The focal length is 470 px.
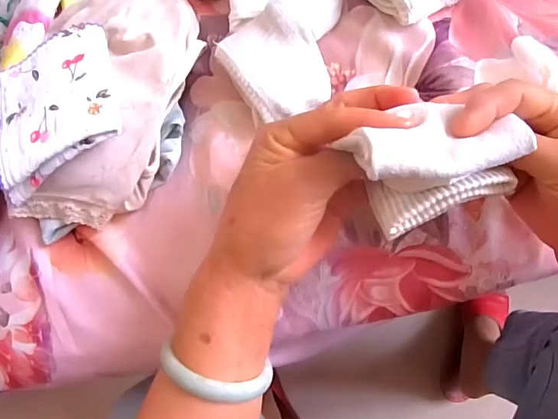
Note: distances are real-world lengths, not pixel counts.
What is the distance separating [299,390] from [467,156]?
705 mm

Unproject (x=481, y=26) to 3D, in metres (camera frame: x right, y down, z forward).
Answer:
(0.155, -0.150, 0.328)

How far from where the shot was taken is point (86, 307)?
345mm

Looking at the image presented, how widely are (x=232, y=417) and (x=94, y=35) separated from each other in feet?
0.99

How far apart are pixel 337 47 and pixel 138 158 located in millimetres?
171

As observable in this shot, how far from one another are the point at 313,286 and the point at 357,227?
5.2 cm

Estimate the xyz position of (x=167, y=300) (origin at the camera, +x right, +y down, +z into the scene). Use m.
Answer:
(-0.083, 0.065, 0.333)

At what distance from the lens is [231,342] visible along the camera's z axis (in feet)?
0.91

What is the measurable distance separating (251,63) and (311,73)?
44mm

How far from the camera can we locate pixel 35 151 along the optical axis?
0.970ft

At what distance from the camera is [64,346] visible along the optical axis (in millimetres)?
353

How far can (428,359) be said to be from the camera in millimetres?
767

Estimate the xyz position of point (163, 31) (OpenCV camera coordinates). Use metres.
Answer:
(-0.093, -0.143, 0.348)

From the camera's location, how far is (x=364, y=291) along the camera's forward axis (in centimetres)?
32.2

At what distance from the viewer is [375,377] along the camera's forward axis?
2.605ft

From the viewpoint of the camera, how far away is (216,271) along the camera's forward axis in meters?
0.27

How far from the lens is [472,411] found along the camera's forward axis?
0.73 metres
